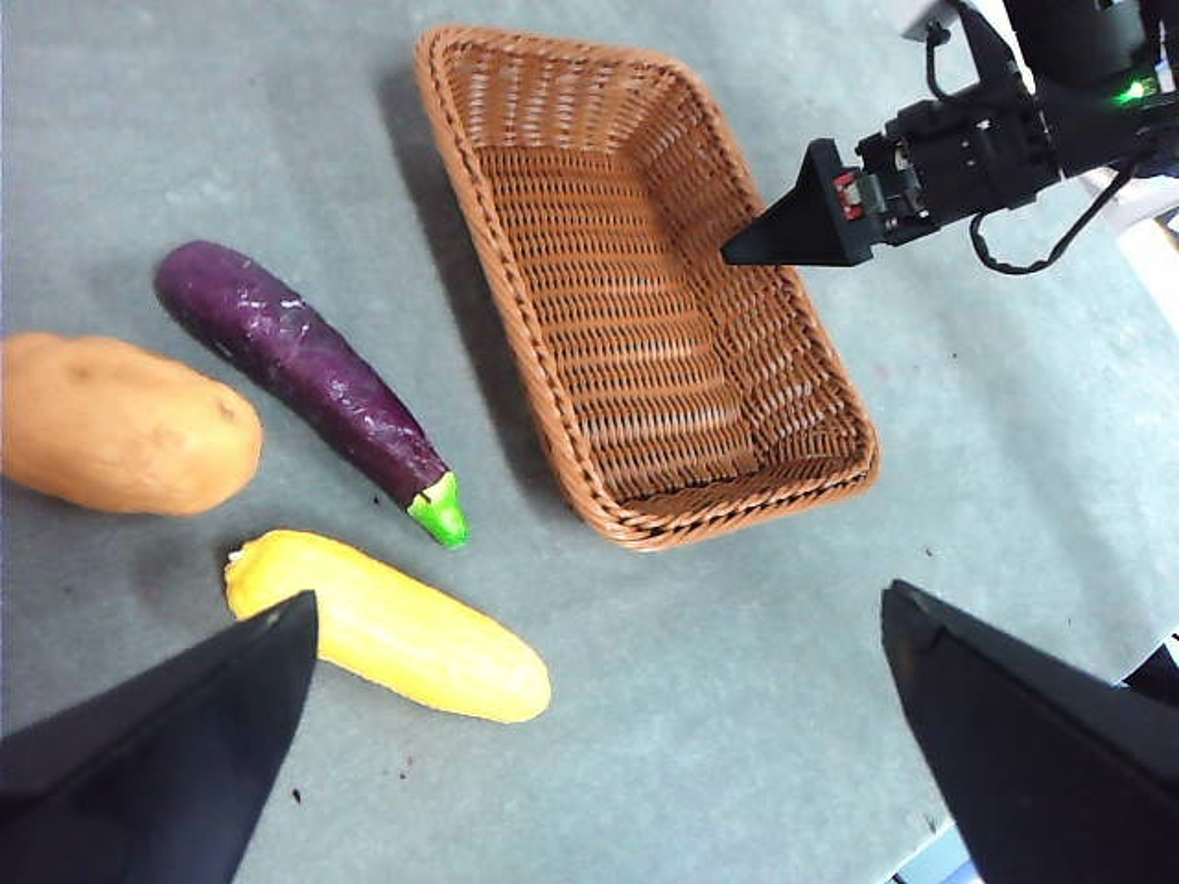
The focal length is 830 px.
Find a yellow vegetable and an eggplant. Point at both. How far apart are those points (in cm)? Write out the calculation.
Yellow vegetable: at (393, 630), depth ≈ 30.9 cm
Eggplant: at (304, 382), depth ≈ 34.6 cm
Difference across the image ≈ 10.5 cm
Depth difference = 34.6 - 30.9 = 3.7 cm
Straight-line distance = sqrt(difference across the image^2 + depth difference^2) = sqrt(10.5^2 + 3.7^2) = 11.1 cm
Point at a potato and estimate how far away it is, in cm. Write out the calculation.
Location: (122, 424)
Edge pixels: (124, 512), (135, 344)
Apparent span = sqrt((135 - 124)^2 + (512 - 344)^2) = 168 px
True span ≈ 6.0 cm
Distance = focal length * true span / apparent span = 830 * 6.0 / 168 = 29.6 cm
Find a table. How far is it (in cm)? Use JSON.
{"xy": [735, 698], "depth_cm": 41.4}
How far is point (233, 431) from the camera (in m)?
0.308
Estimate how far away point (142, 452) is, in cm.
28.7
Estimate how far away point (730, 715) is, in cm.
40.9
